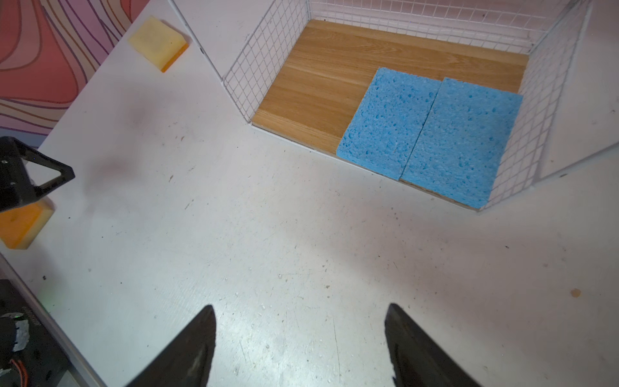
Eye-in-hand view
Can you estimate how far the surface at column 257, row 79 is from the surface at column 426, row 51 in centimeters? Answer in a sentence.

The distance is about 22.6 centimetres.

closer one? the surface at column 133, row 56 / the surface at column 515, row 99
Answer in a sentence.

The nearer one is the surface at column 515, row 99.

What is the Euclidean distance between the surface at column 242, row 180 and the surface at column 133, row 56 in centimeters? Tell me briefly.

Straight line: 38.5 centimetres.

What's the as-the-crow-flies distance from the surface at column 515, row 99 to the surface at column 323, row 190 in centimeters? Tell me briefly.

Somewhere around 21.6 centimetres.

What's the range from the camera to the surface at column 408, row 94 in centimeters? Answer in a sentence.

I'd estimate 25.2 centimetres.

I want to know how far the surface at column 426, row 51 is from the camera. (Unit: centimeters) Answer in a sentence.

It's about 28.1 centimetres away.

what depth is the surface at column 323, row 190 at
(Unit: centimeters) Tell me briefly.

Roughly 27.0 centimetres.

